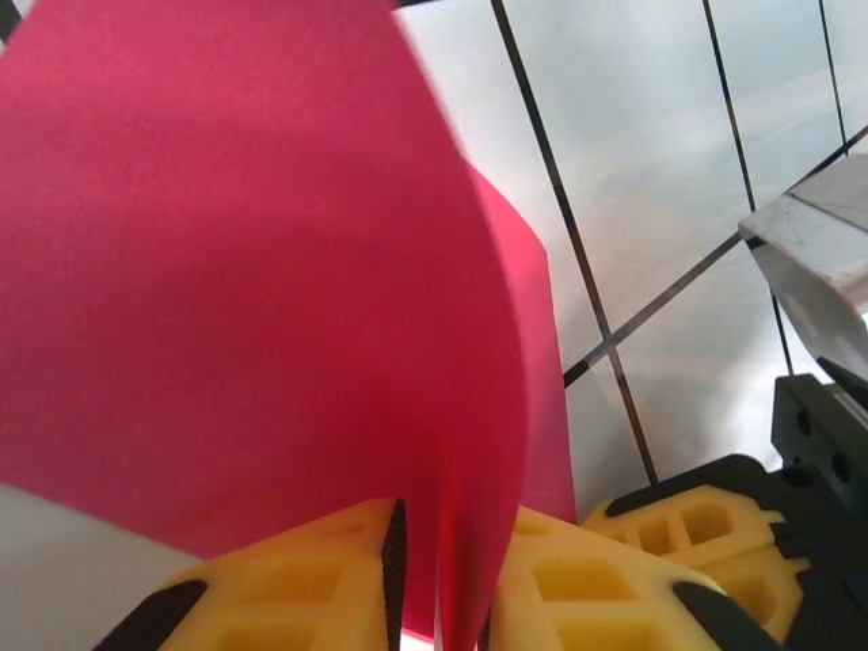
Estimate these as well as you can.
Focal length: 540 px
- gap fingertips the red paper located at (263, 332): 45 millimeters
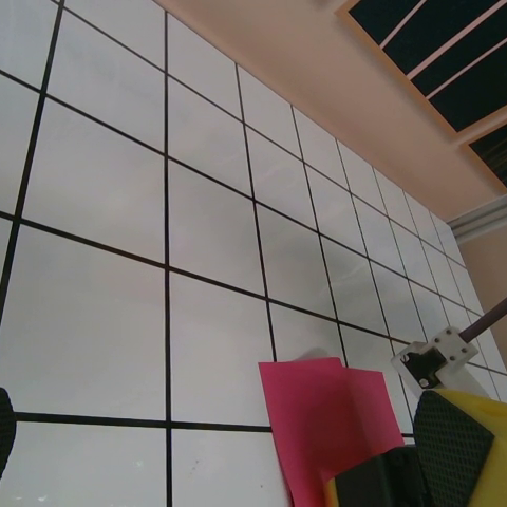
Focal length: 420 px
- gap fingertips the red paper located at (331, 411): 279 millimeters
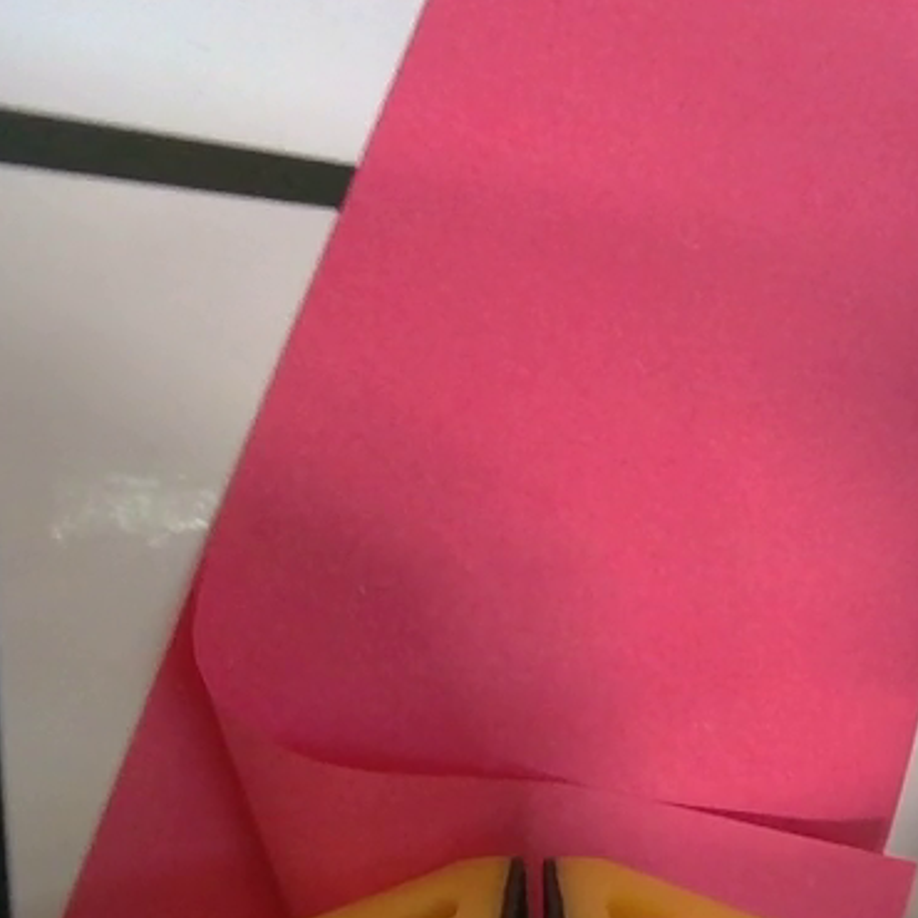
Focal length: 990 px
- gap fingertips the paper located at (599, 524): 37 millimeters
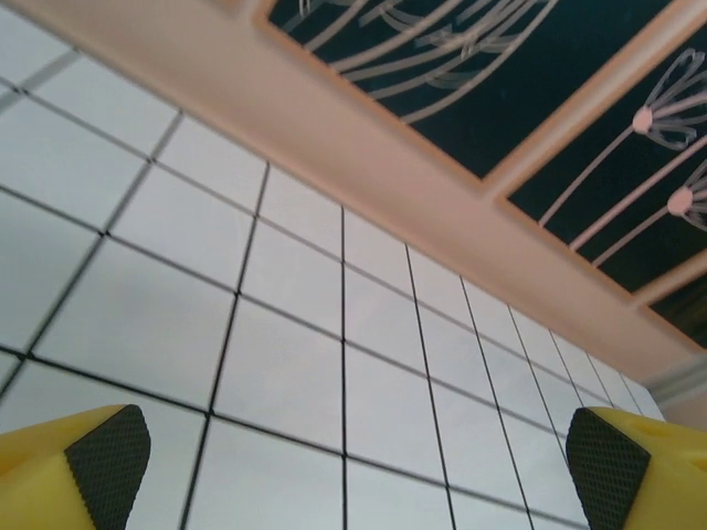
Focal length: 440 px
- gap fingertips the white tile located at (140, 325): 219 millimeters
